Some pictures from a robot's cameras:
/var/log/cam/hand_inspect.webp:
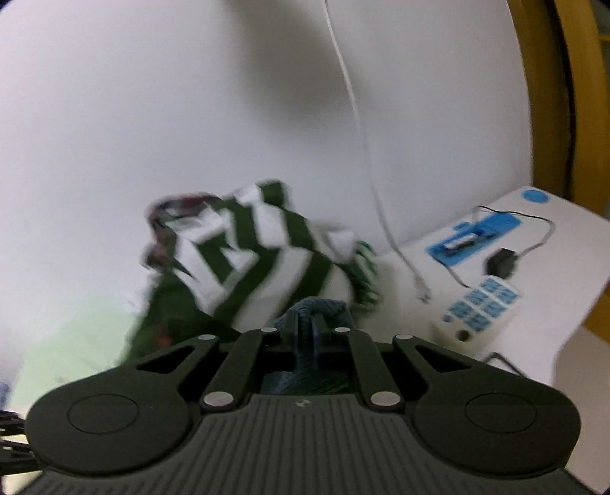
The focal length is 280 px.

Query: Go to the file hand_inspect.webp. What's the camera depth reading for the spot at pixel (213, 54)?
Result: I'd estimate 389 mm.
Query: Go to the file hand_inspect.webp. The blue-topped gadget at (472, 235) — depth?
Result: About 586 mm.
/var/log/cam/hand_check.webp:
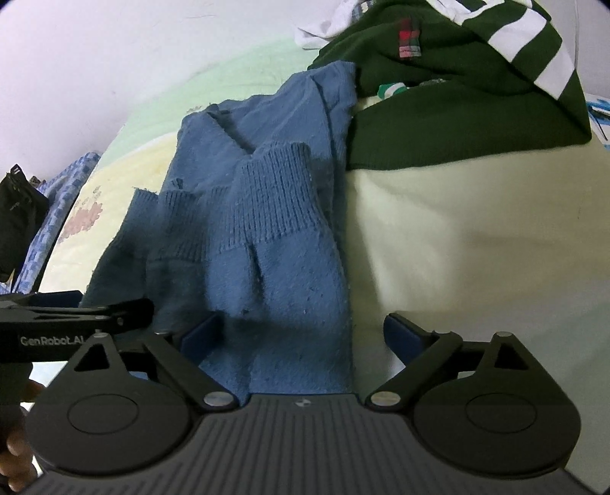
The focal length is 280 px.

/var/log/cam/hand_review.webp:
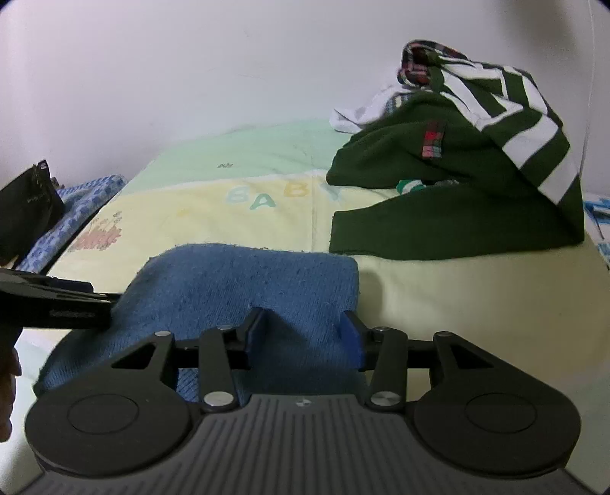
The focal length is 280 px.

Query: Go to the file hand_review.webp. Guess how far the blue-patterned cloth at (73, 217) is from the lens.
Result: Somewhere near 471 mm.
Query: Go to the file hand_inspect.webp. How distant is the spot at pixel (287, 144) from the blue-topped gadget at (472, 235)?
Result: ~463 mm
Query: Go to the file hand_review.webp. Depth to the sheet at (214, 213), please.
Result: Looks like 352 mm.
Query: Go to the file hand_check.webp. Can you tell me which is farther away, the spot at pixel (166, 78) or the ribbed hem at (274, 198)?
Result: I think the spot at pixel (166, 78).
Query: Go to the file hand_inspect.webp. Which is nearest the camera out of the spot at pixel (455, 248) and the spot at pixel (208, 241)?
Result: The spot at pixel (208, 241), it seems.
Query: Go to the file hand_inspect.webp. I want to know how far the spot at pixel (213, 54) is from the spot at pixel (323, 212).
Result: 373 mm or so.
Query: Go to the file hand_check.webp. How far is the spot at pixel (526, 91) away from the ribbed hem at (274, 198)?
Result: Approximately 286 mm.
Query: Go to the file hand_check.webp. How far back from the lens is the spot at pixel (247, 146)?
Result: Somewhere near 257 mm.
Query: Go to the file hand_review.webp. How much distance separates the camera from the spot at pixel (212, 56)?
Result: 467 mm or so.
